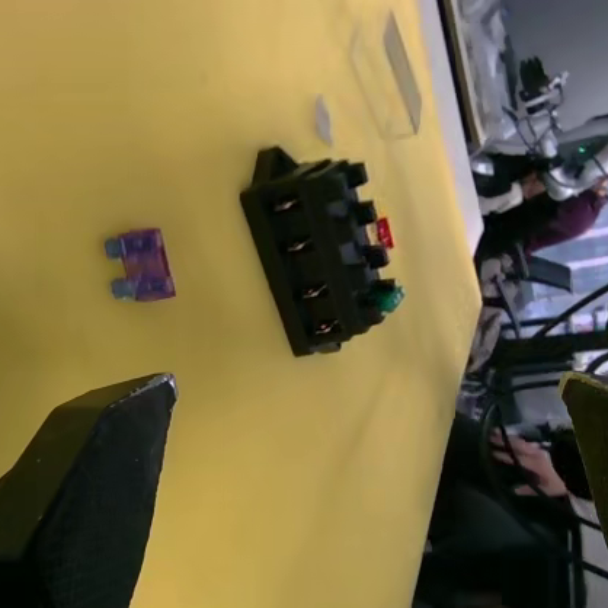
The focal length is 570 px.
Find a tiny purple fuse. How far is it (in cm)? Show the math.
Position in the image: (138, 248)
Endpoints: (133, 230), (145, 300)
Apparent span = sqrt((145 - 133)^2 + (300 - 230)^2) = 71 px
True span: about 1.8 cm
Depth = focal length * true span / apparent span = 570 * 1.8 / 71 = 14.5 cm
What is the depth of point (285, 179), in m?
0.194
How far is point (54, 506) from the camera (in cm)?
6.0
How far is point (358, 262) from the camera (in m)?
0.212
